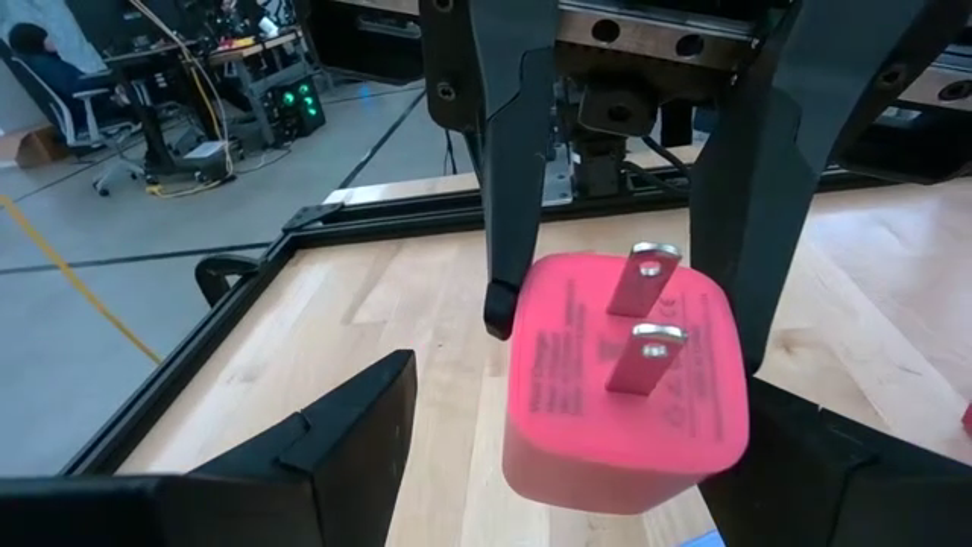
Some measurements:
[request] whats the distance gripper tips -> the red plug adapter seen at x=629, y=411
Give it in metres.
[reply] 0.044 metres
